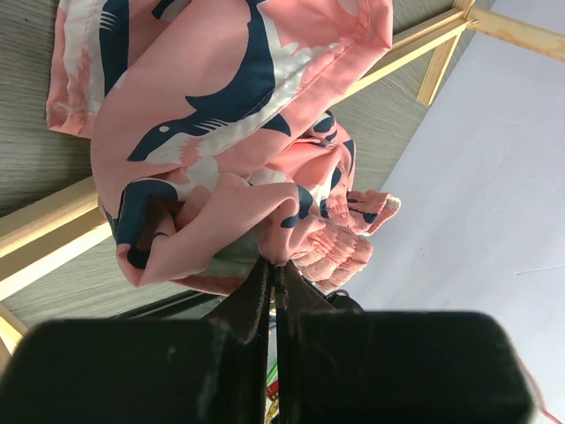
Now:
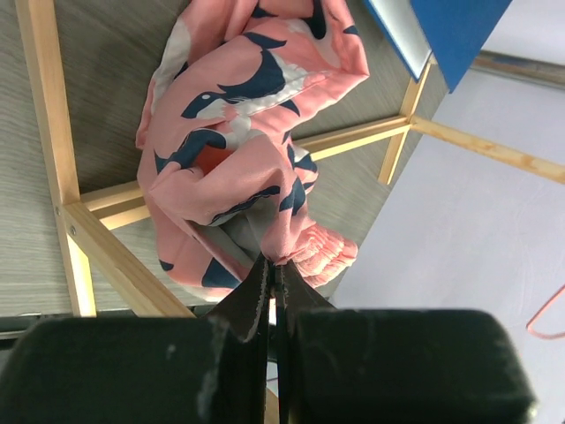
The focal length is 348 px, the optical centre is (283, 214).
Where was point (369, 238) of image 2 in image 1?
[400, 165]
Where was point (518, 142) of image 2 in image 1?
out of view
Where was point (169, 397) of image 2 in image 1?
on the gripper
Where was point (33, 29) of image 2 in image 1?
out of view
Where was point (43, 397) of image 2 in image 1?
on the gripper
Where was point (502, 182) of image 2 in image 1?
out of view
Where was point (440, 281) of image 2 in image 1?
[480, 215]
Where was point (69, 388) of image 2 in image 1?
on the gripper
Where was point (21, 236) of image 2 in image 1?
out of view
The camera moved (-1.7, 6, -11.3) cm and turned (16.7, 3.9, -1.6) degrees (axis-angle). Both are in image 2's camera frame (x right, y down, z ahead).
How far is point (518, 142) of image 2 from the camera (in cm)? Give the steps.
In image 1: out of view, so can't triangulate
Depth by eye ≈ 79.1 cm
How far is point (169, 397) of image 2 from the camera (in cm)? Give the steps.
In image 1: it moves with the camera, so can't triangulate
Depth by eye ≈ 2.9 cm
